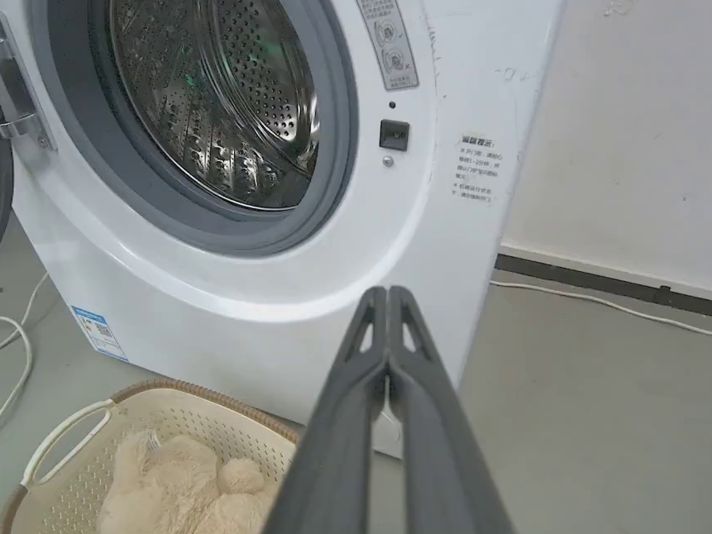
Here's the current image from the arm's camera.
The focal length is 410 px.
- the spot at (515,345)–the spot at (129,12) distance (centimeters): 77.2
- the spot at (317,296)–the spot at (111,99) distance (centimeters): 33.1
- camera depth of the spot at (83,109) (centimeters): 44.0
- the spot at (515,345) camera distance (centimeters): 76.9
